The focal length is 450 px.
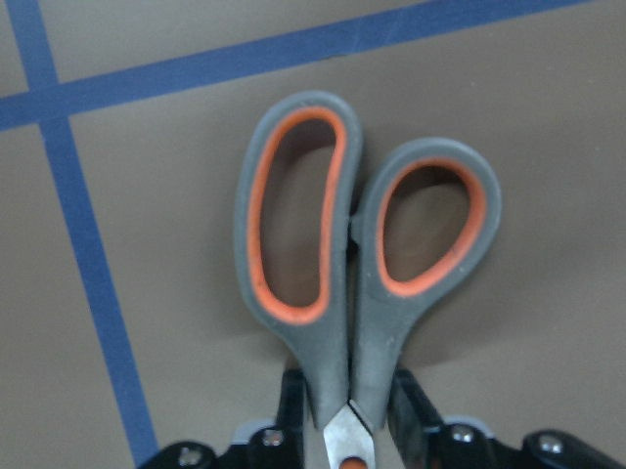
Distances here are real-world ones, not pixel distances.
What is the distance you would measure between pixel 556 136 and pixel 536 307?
0.179ft

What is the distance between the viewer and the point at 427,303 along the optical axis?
136 millimetres

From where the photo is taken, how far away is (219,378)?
0.501 feet

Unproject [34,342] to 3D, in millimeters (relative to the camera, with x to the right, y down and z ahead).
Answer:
(-94, 36, 152)

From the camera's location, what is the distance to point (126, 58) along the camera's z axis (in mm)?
140

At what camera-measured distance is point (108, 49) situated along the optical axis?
140 mm

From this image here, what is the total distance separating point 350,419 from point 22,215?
12.5 centimetres

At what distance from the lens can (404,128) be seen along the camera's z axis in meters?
0.141

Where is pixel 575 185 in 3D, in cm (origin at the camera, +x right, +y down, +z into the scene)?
(8.2, -1.6, 14.2)

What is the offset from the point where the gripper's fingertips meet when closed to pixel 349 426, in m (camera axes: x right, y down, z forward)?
(-0.001, 0.004, -0.013)

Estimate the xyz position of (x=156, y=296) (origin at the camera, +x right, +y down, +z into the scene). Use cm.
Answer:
(-5.2, 2.0, 14.9)

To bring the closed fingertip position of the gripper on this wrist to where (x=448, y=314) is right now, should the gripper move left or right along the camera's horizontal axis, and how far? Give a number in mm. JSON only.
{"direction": "right", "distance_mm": 32}

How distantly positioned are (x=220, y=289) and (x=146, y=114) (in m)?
0.060

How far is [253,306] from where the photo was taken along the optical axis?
0.139 m

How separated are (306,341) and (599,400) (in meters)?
0.100

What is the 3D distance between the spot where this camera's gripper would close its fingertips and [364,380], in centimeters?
2.1

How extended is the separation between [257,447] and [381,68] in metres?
0.112

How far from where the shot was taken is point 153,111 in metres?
0.142

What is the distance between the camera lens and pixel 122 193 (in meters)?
0.145

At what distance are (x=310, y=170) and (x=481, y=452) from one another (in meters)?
0.090

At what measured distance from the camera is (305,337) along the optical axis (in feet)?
0.457
